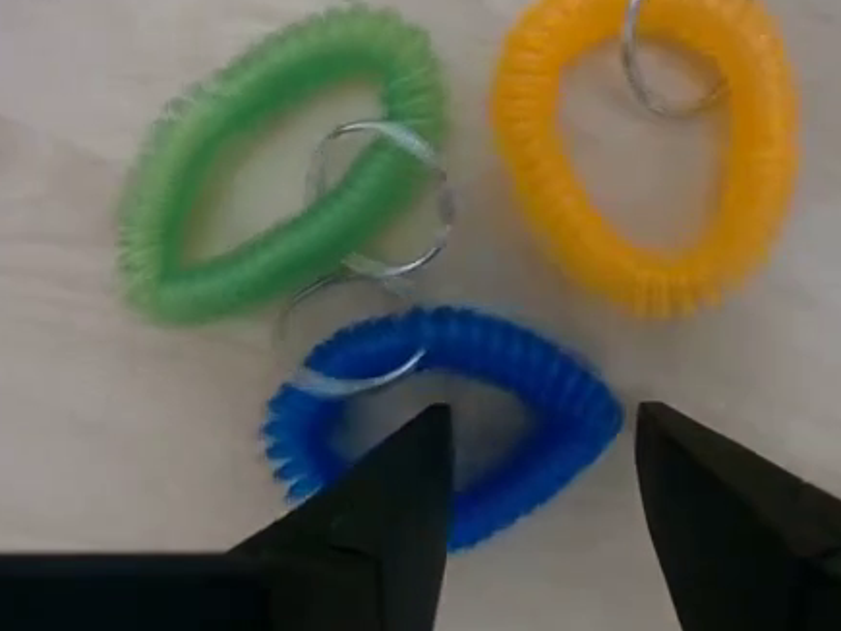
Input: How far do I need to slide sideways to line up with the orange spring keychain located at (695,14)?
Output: right 0.8 inches
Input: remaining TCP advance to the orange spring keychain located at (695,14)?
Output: 0.2 inches
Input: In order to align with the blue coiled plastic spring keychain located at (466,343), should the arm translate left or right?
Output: left
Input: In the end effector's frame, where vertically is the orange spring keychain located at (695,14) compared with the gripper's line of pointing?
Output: up 2.6 inches
